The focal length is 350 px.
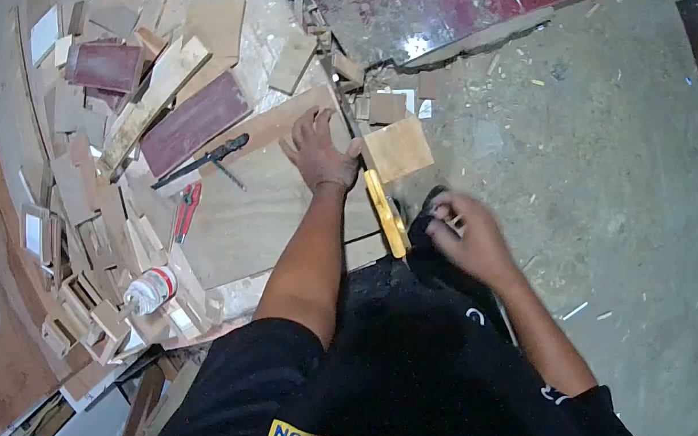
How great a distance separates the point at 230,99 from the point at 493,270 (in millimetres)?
554

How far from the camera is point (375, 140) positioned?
61.6 cm

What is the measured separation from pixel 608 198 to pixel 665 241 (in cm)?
53.4

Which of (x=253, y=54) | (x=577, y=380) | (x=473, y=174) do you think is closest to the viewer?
(x=577, y=380)

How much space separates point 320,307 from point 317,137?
12.46 inches

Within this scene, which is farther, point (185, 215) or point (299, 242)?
point (185, 215)

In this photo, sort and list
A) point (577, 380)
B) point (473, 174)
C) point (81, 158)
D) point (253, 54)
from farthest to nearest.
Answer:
point (473, 174)
point (81, 158)
point (253, 54)
point (577, 380)

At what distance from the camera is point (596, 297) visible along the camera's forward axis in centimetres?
142.2

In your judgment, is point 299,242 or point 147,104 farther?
point 147,104

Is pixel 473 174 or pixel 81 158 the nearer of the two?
pixel 81 158

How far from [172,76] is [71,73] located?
1.049 ft

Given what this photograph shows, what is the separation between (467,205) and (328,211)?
19.9cm

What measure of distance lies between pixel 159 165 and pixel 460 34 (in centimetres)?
104.8

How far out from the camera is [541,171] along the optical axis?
126.6 cm

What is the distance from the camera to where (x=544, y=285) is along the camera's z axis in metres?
1.41

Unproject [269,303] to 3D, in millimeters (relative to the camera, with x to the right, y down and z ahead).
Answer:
(-86, 93, 369)

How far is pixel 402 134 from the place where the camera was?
1.983 ft

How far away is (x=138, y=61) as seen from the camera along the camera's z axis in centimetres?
54.9

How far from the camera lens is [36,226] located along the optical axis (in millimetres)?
638

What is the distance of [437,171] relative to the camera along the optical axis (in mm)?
1351

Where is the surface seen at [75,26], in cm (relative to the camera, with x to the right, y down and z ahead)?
(-72.6, -50.1, 61.2)

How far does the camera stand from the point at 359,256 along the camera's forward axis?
715mm

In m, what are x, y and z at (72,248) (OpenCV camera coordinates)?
(-0.772, 0.088, 0.757)
